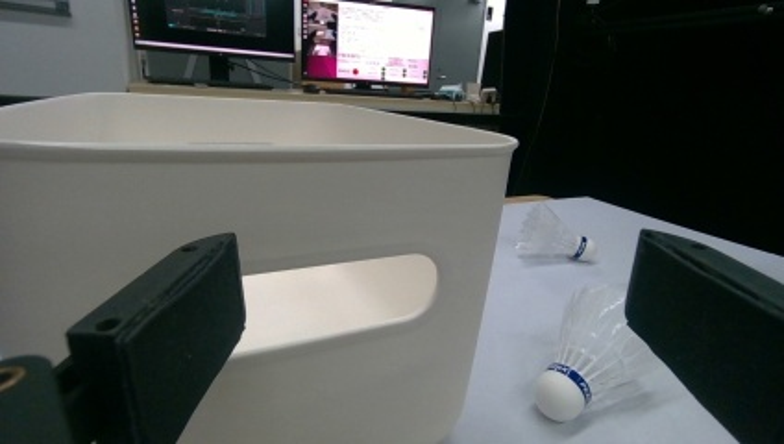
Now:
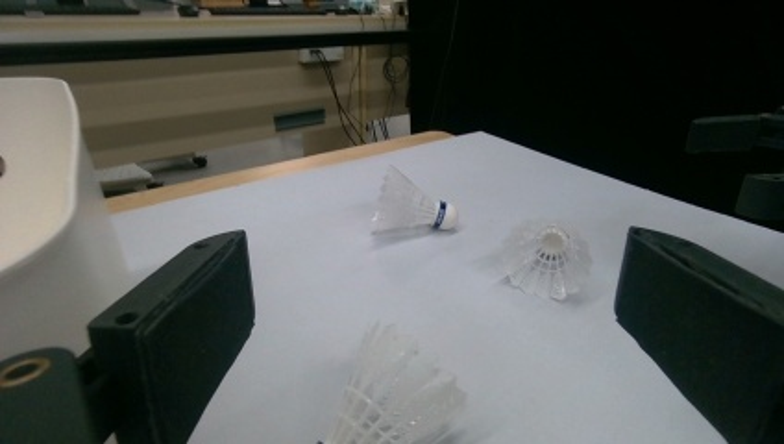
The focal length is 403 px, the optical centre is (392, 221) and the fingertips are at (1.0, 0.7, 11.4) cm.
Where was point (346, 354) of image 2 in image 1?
[531, 330]
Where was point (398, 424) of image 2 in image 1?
[608, 367]
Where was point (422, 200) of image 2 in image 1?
[563, 234]
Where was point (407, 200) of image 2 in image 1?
[552, 232]
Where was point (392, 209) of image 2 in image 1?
[537, 239]
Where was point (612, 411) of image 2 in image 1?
out of view
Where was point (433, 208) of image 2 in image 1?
[575, 240]
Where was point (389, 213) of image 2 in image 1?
[534, 242]
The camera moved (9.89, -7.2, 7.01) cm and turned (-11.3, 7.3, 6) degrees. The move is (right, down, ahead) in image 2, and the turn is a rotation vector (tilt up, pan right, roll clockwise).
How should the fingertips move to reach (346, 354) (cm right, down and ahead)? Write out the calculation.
Same point in image 1: (531, 330)
Lens distortion: small
Without the rotation = (531, 330) rotated by (11.3, -7.3, -6) degrees = (478, 234)
Shift in x = 478 − 346 = 132 px
Pixels from centre = 478 − 392 = 86 px
Depth = (focal length × move right − pixels from centre × move ahead) / shift = (403 × 9.89 − 86 × 7.01) / 132 = (3985.67 − 602.86) / 132 = 3382.81 / 132 = 25.6 cm
Right of the camera = (x − centre x) × depth / focal length = (346 − 392) × 25.6 / 403 = -2.9 cm
Down from the camera = (y − centre y) × depth / focal length = (354 − 221) × 25.6 / 403 = 8.4 cm
From the fingertips = (right, down, depth) − fingertips = (-2.9, 8.4, 25.6) − (1.0, 0.7, 11.4) = (-3.9, 7.7, 14.2) cm
If I closed now, would that point be between the fingertips? no
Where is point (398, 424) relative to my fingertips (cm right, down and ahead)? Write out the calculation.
Same point in image 1: (608, 367)
Lens distortion: small
Without the rotation = (608, 367) rotated by (11.3, -7.3, -6) degrees = (547, 258)
Shift in y = 258 − 424 = -166 px
Pixels from centre = 258 − 221 = 37 px
Depth = (focal length × move down − pixels from centre × move ahead) / shift = (403 × (-7.2) − 37 × 7.01) / (-166) = (-2901.6 − 259.37) / (-166) = -3160.97 / (-166) = 19.0 cm
Right of the camera = (x − centre x) × depth / focal length = (398 − 392) × 19.0 / 403 = 0.3 cm
Down from the camera = (y − centre y) × depth / focal length = (424 − 221) × 19.0 / 403 = 9.6 cm
From the fingertips = (right, down, depth) − fingertips = (0.3, 9.6, 19.0) − (1.0, 0.7, 11.4) = (-0.7, 8.9, 7.6) cm
If I closed now, would that point be between the fingertips? no
